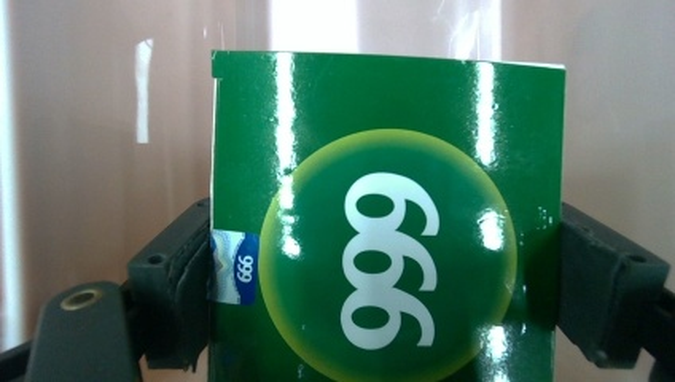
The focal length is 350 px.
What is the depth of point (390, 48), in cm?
19.3
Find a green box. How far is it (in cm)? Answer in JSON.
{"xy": [390, 231], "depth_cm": 7.4}
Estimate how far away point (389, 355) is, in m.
0.075
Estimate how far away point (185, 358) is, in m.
0.069
